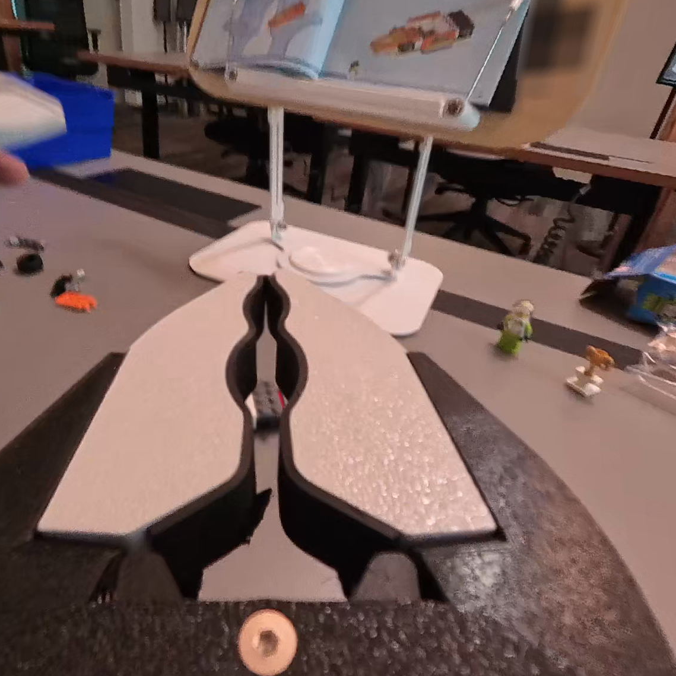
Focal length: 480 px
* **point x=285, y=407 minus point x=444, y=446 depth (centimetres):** 22.2
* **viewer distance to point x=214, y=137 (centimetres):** 233.8
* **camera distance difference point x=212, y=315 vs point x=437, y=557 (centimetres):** 3.7
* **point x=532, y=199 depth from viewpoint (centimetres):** 362.6
